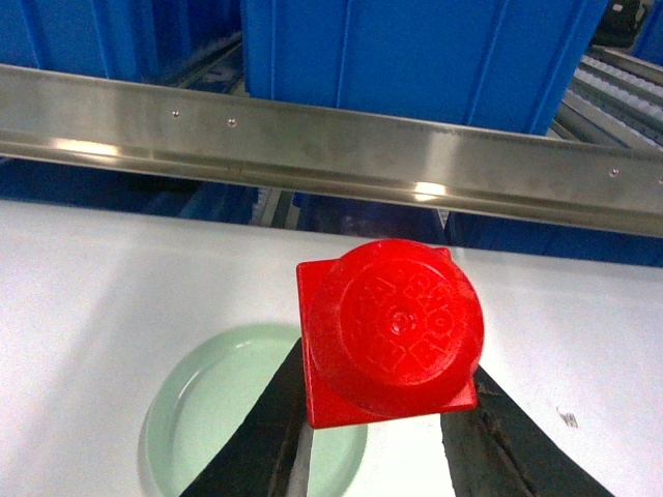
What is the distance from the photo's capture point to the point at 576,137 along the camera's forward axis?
0.490 m

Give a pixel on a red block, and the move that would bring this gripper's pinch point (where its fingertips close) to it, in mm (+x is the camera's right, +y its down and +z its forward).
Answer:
(392, 331), offset (-1, -11, -35)

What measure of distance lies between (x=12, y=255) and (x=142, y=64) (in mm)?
263

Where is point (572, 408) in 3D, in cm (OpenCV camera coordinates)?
(23.4, 15.1, 41.5)

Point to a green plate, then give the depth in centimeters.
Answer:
(224, 413), 36.4 centimeters

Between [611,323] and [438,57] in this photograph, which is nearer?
[438,57]

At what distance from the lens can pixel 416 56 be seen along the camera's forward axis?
15.20 inches

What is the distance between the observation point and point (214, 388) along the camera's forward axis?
14.91 inches

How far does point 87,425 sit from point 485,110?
467 millimetres

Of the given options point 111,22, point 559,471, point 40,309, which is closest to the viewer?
point 559,471

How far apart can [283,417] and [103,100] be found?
44.8cm

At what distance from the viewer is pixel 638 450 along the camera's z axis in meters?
0.391

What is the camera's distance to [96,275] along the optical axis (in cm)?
45.7

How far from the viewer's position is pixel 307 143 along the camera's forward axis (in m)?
0.432

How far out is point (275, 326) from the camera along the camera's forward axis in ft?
1.366

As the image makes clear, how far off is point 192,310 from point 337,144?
0.232 metres

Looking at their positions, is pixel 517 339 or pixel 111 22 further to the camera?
pixel 517 339

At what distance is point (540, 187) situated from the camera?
0.463 m

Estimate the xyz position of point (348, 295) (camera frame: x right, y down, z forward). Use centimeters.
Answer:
(0.1, 0.6, 6.7)
